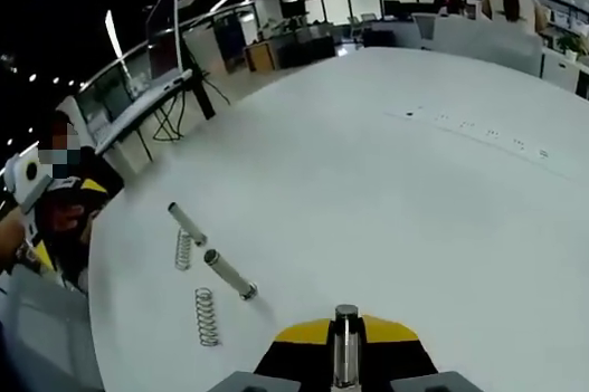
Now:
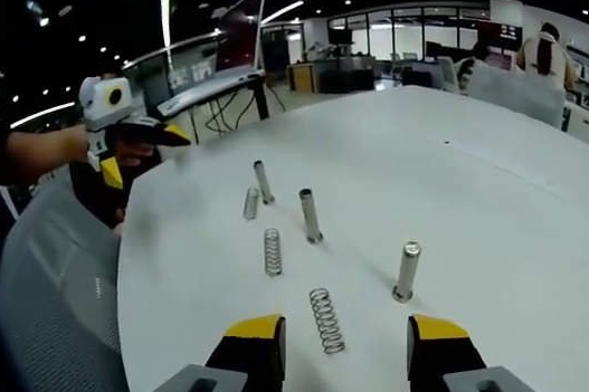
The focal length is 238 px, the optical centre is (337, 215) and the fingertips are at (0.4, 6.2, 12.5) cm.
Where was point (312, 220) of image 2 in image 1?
[234, 279]
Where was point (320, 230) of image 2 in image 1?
[250, 284]
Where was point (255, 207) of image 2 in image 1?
[188, 251]
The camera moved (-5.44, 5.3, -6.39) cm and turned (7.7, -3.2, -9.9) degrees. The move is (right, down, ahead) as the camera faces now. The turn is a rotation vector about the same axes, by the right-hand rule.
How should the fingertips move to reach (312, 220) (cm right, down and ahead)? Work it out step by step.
Match in image 1: (234, 279)
Lens distortion: too large to triangulate
Estimated depth ≈ 22.3 cm
Right of the camera = (x - centre x) · depth / focal length = (312 - 337) · 22.3 / 238 = -2.3 cm
Down from the camera = (y - centre y) · depth / focal length = (220 - 215) · 22.3 / 238 = 0.5 cm
Offset = (right, down, depth) - fingertips = (-2.3, 0.5, 22.3) - (0.4, 6.2, 12.5) = (-2.7, -5.7, 9.8) cm
If I closed now, would that point be between the fingertips? no
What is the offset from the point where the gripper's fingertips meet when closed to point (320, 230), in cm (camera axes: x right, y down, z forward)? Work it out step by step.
Match in image 1: (250, 284)
Lens distortion: small
Corrected for the turn = (250, 284) rotated by (-7.7, 3.2, 9.9) degrees = (248, 303)
Parallax in y = 303 - 230 = 73 px
Pixels from centre = 303 - 215 = 88 px
Depth = (focal length · move down - pixels from centre · move ahead) / parallax = (238 · 5.3 - 88 · (-6.39)) / 73 = (1261.4 - (-562.32)) / 73 = 1823.72 / 73 = 25.0 cm
Right of the camera = (x - centre x) · depth / focal length = (320 - 337) · 25.0 / 238 = -1.8 cm
Down from the camera = (y - centre y) · depth / focal length = (230 - 215) · 25.0 / 238 = 1.6 cm
Offset = (right, down, depth) - fingertips = (-1.8, 1.6, 25.0) - (0.4, 6.2, 12.5) = (-2.2, -4.6, 12.5) cm
If I closed now, would that point be between the fingertips? no
